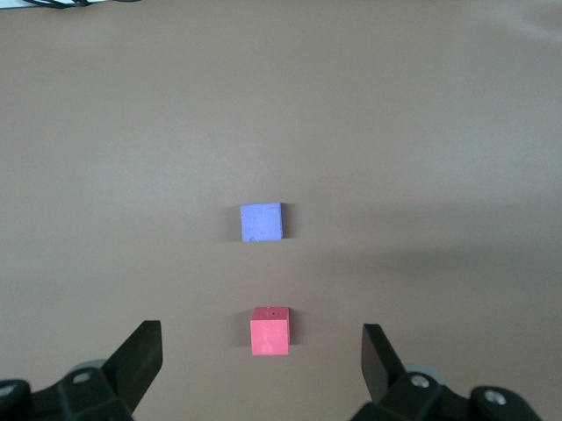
**Question:** For a loop over y counting up from 0 in top-left-origin pixel coordinates, which is reached first, the red cube at (270, 331) or the purple cube at (261, 222)? Return JSON.
**Answer:** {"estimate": "the purple cube"}

**Question:** After turning the picture upside down, would the red cube at (270, 331) end up nearer the top edge than the purple cube at (261, 222)? Return JSON.
**Answer:** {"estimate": "yes"}

